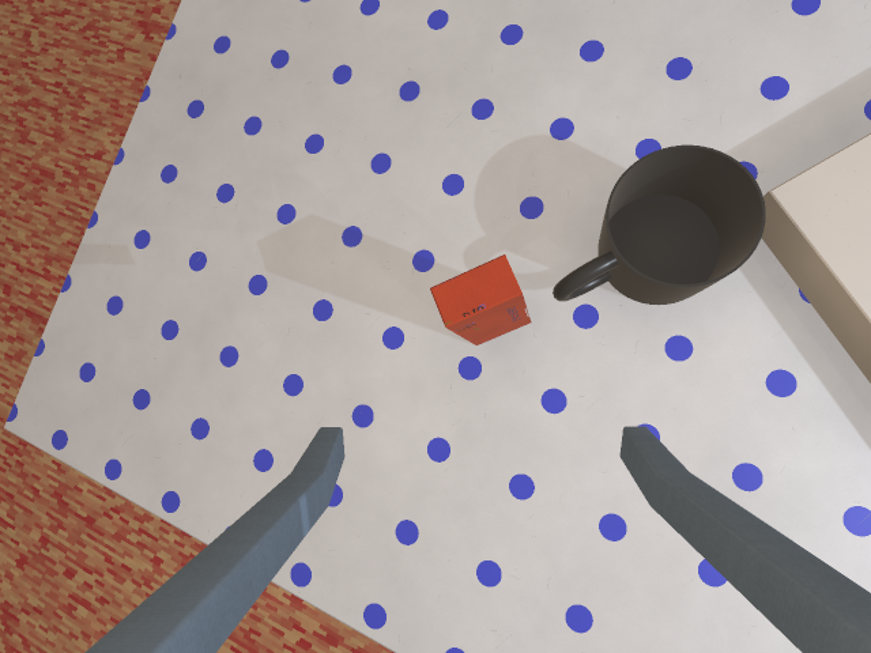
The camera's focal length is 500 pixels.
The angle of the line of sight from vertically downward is 15 degrees.
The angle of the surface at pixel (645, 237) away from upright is 90 degrees.
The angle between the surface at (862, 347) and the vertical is 0 degrees.
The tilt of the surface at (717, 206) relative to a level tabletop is 88 degrees.
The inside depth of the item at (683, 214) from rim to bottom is 63mm.
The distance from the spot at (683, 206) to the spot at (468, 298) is 177mm.
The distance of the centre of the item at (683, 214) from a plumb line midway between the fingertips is 136mm.
